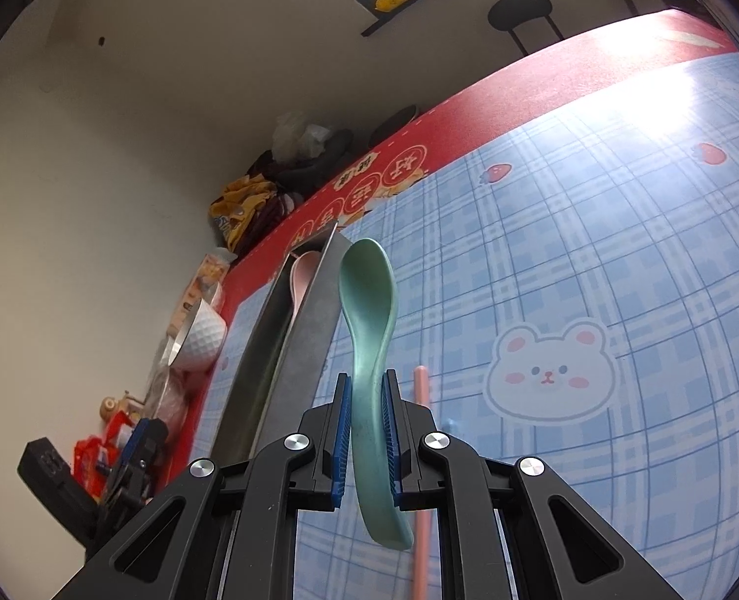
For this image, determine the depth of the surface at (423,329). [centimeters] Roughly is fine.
19
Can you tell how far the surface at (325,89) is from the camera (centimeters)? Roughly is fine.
96
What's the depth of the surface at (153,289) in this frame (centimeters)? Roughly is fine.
78
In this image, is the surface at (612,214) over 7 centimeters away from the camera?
yes
